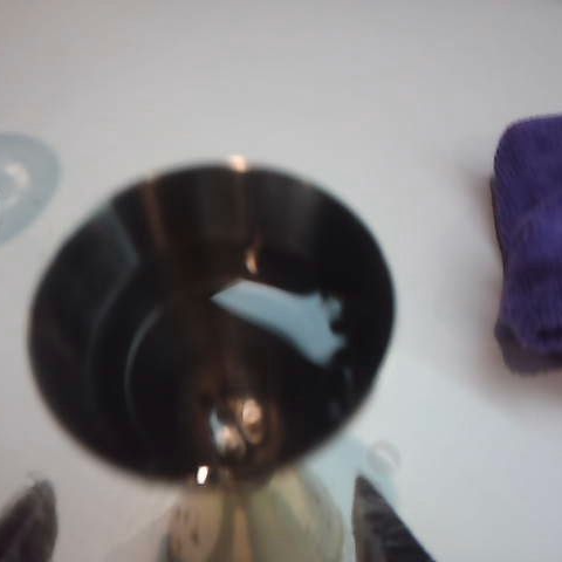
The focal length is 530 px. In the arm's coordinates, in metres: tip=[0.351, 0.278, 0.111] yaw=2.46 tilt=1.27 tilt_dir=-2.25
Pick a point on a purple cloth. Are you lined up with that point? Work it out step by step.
Purple cloth: pixel (559, 164)
Going straight down, the gripper lands: below the picture
Error right in the picture ≈ 0.129 m
Error up in the picture ≈ 0.146 m
Picture right, in the arm's axes = (cos(yaw), sin(yaw)) = (cos(2.46), sin(2.46)) = (-0.777, 0.630)
Picture up, in the arm's axes = (-sin(yaw), cos(yaw)) = (-0.630, -0.777)
Move = error right · picture right + error up · picture up = 0.129 · (-0.777, 0.630) + 0.146 · (-0.630, -0.777) = (-0.192, -0.032) m
Target = tip + move = (0.351, 0.278) + (-0.192, -0.032) = (0.159, 0.246) m
Distance to move = √((-0.192)² + (-0.032)²) = 0.195 m
Lined up (within 0.02 m)? 0.195 ≥ 0.02, so no
